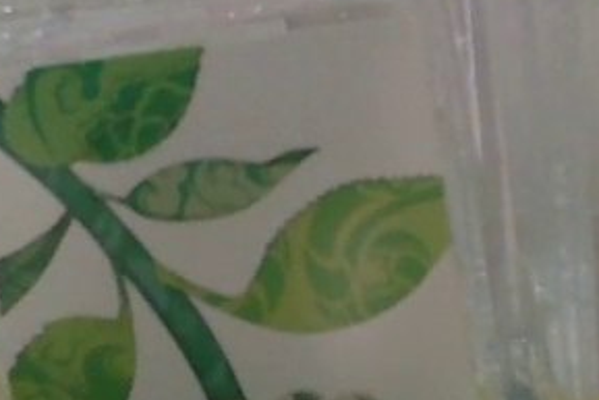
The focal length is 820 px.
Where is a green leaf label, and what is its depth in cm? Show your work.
Pixel: (206, 187)
Edge pixels: (124, 197), (281, 181)
Size in pixels = sqrt((281 - 124)^2 + (197 - 181)^2) = 158 px
Actual size: about 1.2 cm
Depth = focal length * actual size / size in pixels = 820 * 1.2 / 158 = 6.2 cm
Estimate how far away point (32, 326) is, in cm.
6.0
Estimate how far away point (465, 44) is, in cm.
10.8
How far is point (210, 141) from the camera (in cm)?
6.1
